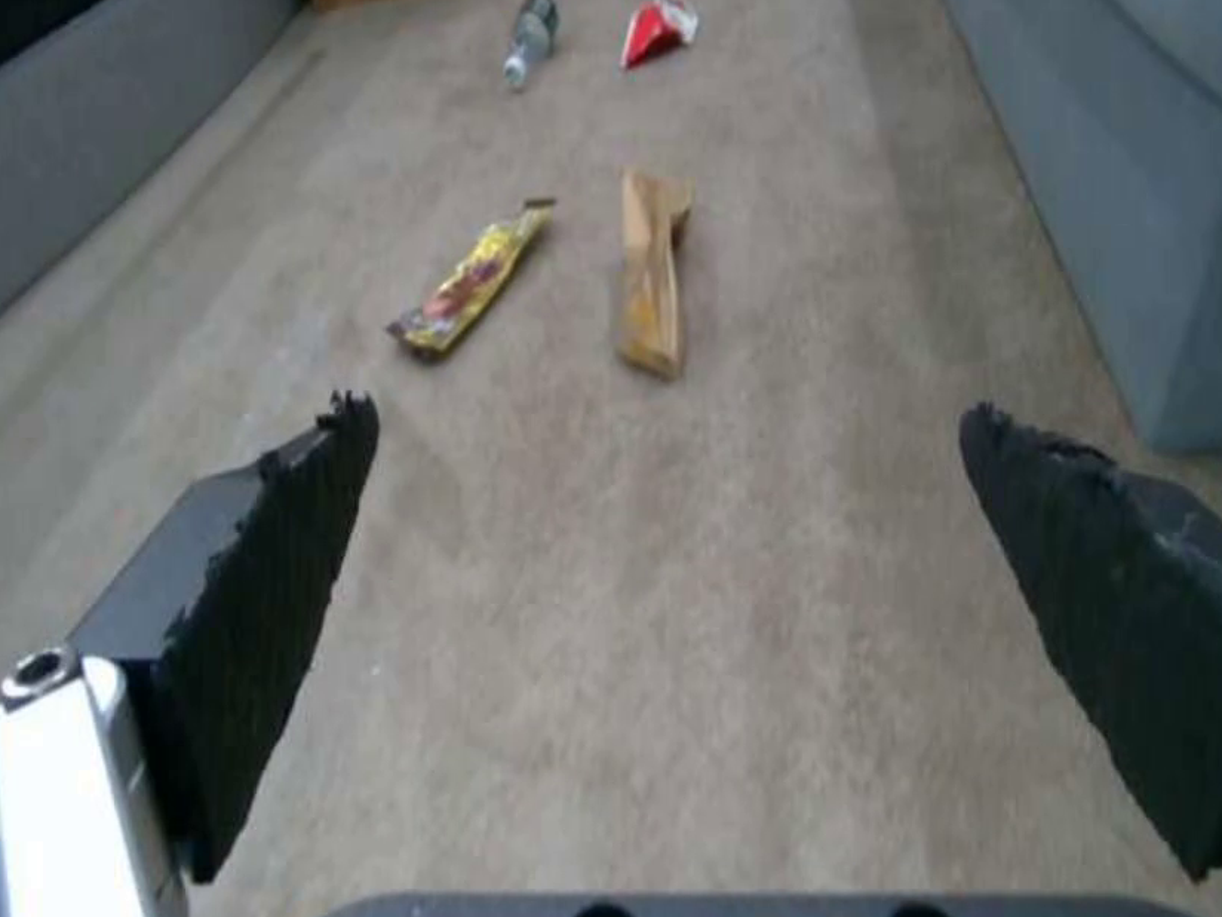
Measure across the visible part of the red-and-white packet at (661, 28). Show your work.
Actual size ≈ 12.5 cm
Edge pixels: (630, 67), (684, 1)
Size in pixels = √((684 − 630)² + (67 − 1)²) = 85 px
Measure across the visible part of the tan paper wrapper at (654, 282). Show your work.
Actual size ≈ 16.7 cm
Edge pixels: (653, 371), (657, 178)
Size in pixels = √((657 − 653)² + (371 − 178)²) = 193 px
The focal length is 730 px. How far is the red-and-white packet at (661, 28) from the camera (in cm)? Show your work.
Depth = focal length × actual size ÷ size in pixels = 730 × 12.5 ÷ 85 = 107.4 cm
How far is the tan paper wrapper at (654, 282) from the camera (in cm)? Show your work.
Depth = focal length × actual size ÷ size in pixels = 730 × 16.7 ÷ 193 = 63.2 cm
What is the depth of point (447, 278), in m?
0.793
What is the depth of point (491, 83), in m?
1.120
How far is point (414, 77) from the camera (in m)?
1.205
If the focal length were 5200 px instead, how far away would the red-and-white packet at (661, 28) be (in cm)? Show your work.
Depth = focal length × actual size ÷ size in pixels = 5200 × 12.5 ÷ 85 = 764.7 cm
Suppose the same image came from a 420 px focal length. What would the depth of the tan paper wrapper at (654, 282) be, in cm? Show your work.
Depth = focal length × actual size ÷ size in pixels = 420 × 16.7 ÷ 193 = 36.3 cm
